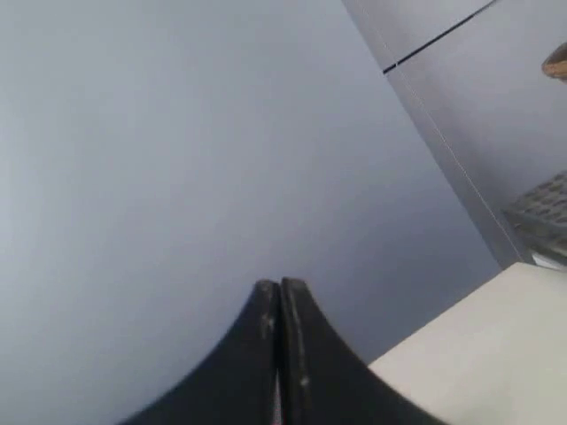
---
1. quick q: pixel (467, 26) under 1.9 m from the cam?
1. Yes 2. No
1
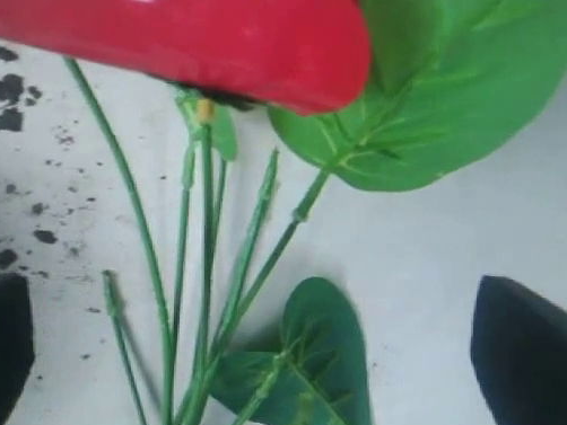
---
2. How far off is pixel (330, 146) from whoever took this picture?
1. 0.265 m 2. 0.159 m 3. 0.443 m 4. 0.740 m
2
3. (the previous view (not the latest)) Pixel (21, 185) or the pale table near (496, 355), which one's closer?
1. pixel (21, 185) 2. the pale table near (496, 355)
2
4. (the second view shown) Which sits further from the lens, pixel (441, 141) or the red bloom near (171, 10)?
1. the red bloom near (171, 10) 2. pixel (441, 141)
2
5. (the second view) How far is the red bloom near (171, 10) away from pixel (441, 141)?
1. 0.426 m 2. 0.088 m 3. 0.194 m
2
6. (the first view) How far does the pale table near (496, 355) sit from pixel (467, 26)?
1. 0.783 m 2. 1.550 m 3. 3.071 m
1
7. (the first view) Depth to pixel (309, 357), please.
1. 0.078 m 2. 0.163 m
1
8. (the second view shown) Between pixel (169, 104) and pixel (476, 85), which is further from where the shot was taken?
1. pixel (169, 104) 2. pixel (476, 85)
1
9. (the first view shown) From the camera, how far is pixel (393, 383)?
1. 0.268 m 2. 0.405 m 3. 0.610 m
3
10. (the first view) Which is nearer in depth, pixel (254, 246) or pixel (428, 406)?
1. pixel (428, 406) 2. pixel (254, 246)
1
